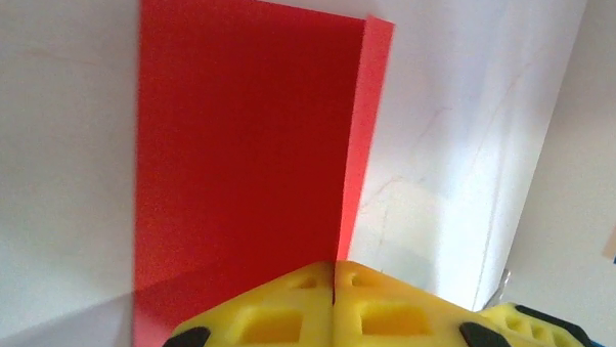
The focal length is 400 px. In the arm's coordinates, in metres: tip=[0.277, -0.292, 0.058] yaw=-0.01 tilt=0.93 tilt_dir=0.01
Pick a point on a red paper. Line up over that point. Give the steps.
Red paper: at (260, 91)
Spot straight below the gripper: (228, 223)
Error right in the picture ≈ 0.016 m
Error up in the picture ≈ 0.035 m
Picture right, in the arm's axes = (cos(yaw), sin(yaw)) = (cos(-0.01), sin(-0.01)) = (1.000, -0.010)
Picture up, in the arm's axes = (-sin(yaw), cos(yaw)) = (0.010, 1.000)
Move = error right * picture right + error up * picture up = 0.016 * (1.000, -0.010) + 0.035 * (0.010, 1.000) = (0.016, 0.035) m
Goal = tip + move = (0.277, -0.292) + (0.016, 0.035) = (0.293, -0.257) m
Distance to move = sqrt(0.016^2 + 0.035^2) = 0.038 m
Lined up before moving (within 0.02 m)? 0.038 >= 0.02, so no
